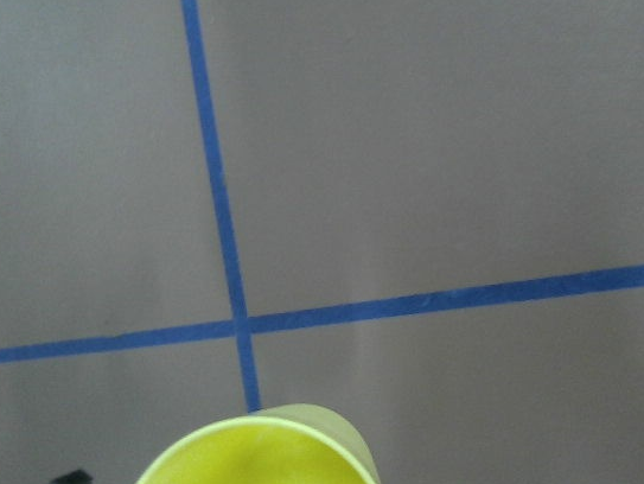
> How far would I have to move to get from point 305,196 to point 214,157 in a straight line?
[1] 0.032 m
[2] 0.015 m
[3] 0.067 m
[3] 0.067 m
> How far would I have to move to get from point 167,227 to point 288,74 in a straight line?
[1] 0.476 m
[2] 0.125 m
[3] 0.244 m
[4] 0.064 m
[2] 0.125 m
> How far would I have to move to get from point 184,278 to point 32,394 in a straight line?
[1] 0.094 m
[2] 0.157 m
[2] 0.157 m
